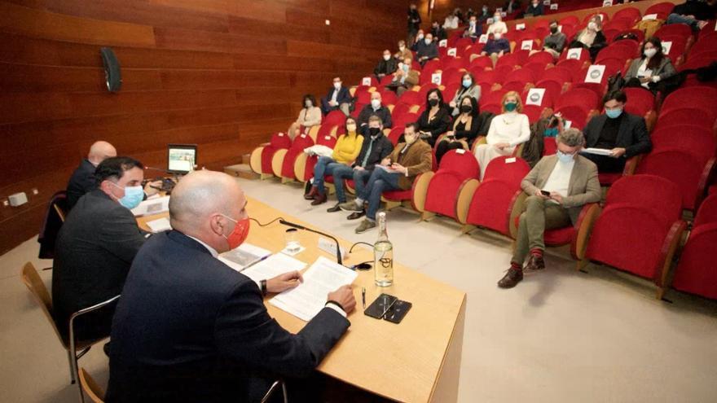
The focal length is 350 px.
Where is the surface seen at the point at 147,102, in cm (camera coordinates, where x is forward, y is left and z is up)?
(562, 337, 159)

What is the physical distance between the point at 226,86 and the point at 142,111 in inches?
63.7

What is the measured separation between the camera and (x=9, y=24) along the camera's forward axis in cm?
391

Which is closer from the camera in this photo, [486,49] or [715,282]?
[715,282]

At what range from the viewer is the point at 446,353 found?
1192 mm

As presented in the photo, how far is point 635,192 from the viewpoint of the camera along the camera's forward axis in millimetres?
2818

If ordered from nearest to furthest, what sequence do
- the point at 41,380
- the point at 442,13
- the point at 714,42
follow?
the point at 41,380
the point at 714,42
the point at 442,13

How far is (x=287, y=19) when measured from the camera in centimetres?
761

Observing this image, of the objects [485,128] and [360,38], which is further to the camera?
[360,38]

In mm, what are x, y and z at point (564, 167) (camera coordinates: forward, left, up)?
(3049, -1784, 297)

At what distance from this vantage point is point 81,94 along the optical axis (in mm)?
4816

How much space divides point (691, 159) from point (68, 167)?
22.9ft

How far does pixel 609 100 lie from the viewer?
353 centimetres

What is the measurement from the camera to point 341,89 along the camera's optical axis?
742 cm

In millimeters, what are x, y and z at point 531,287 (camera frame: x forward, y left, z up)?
(2768, -1363, -680)

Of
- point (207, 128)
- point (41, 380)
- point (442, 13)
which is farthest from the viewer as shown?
point (442, 13)

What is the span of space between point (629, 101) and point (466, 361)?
410 cm

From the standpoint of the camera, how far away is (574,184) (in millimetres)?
2945

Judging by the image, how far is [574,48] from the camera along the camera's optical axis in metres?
6.04

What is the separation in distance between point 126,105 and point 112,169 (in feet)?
13.8

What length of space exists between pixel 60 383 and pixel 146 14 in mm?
5491

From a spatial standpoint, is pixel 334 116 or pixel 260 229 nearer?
pixel 260 229

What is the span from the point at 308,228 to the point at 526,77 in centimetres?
513
